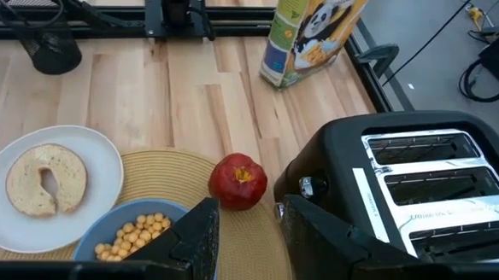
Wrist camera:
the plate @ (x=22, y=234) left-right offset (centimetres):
27.3 to the left
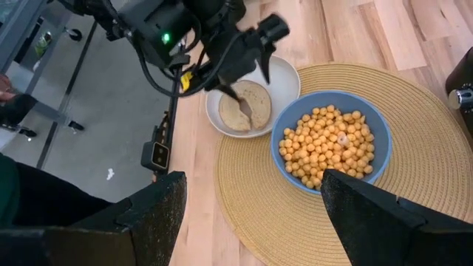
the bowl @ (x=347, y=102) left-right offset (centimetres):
15.3 to the right
